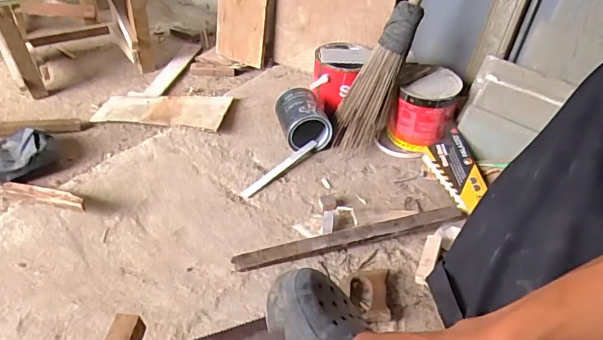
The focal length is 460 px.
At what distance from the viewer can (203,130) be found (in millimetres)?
1117

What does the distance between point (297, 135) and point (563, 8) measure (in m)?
0.637

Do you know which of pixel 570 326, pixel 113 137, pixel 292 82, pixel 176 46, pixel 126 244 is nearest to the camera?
pixel 570 326

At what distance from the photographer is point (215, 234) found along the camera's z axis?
89.3cm

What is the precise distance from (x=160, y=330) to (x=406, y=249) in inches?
18.65

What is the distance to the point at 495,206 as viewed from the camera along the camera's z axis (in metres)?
0.492

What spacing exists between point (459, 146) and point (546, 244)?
2.114 feet

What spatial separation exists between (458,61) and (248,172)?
1.992 feet

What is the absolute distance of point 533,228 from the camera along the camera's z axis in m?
0.437

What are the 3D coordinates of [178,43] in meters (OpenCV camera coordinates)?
(-0.414, -0.425, 1.547)

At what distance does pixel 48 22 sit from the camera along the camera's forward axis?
58.64 inches

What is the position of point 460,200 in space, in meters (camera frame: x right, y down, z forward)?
(0.330, 0.063, 0.957)

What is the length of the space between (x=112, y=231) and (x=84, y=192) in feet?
0.429

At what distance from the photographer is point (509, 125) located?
103.3 centimetres

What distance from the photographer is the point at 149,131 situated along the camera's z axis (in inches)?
46.14

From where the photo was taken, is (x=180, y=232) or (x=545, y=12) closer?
(x=180, y=232)

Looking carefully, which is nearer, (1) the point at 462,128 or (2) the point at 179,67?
(1) the point at 462,128

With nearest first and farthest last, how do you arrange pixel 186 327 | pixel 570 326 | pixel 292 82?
pixel 570 326 → pixel 186 327 → pixel 292 82

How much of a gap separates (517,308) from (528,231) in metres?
0.129

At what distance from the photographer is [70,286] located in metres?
0.783

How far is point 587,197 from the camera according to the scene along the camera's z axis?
414 millimetres

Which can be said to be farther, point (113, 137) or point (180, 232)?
point (113, 137)

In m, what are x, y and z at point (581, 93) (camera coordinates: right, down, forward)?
(0.286, -0.078, 0.471)
